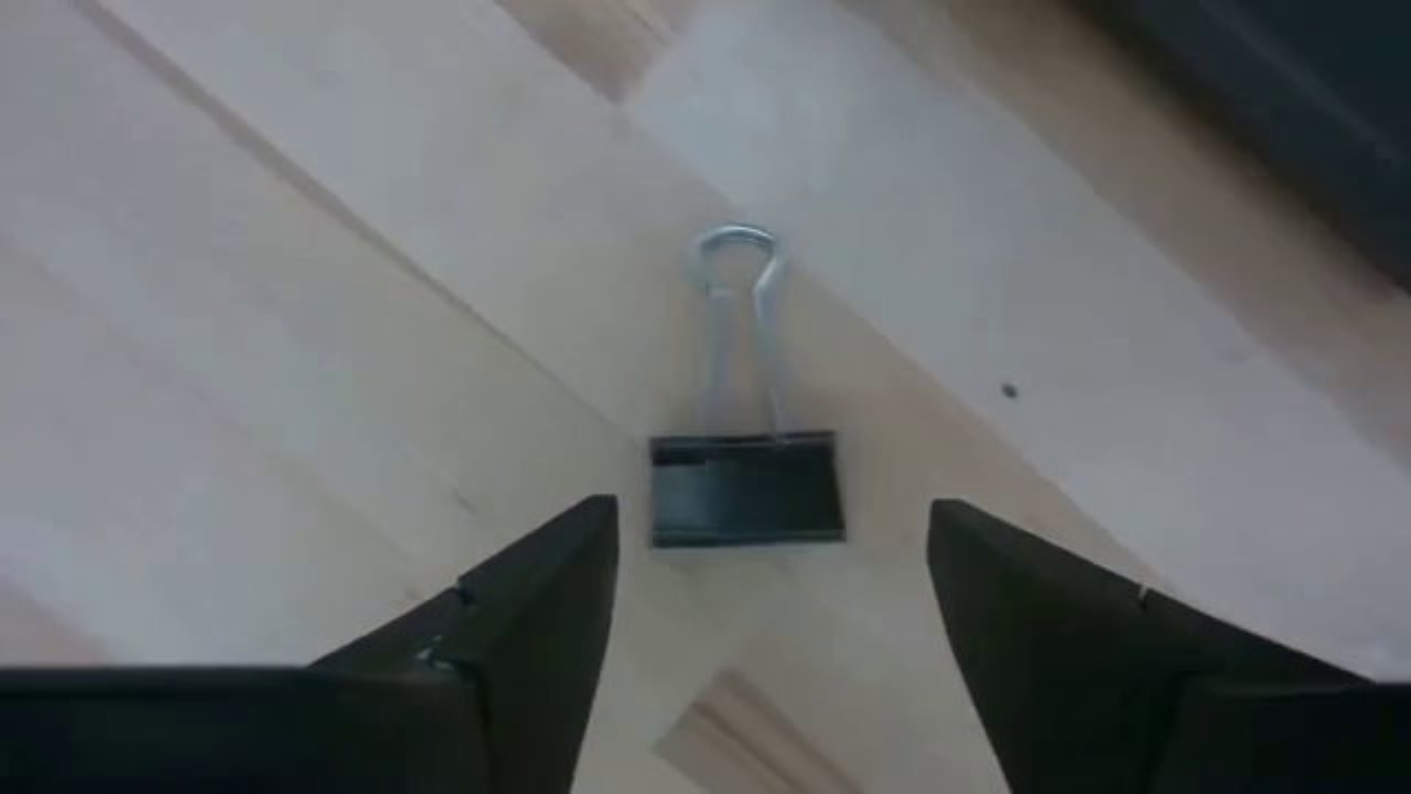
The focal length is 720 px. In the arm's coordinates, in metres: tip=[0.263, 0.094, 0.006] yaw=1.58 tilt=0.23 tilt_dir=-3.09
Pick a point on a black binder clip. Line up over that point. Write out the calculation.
Black binder clip: pixel (741, 486)
Going straight down, the gripper lands at: (772, 498)
Gap right in the picture: about -0.006 m
Gap up in the picture: about 0.001 m
Picture right, in the arm's axes = (cos(yaw), sin(yaw)) = (cos(1.58), sin(1.58)) = (-0.009, 1.000)
Picture up, in the arm's axes = (-sin(yaw), cos(yaw)) = (-1.000, -0.009)
Move = gap right * picture right + gap up * picture up = -0.006 * (-0.009, 1.000) + 0.001 * (-1.000, -0.009) = (-0.001, -0.006) m
Target = tip + move = (0.263, 0.094) + (-0.001, -0.006) = (0.262, 0.088) m
Distance to move = sqrt((-0.001)^2 + (-0.006)^2) = 0.006 m
Already lined up (within 0.02 m)? 0.006 < 0.02, so yes
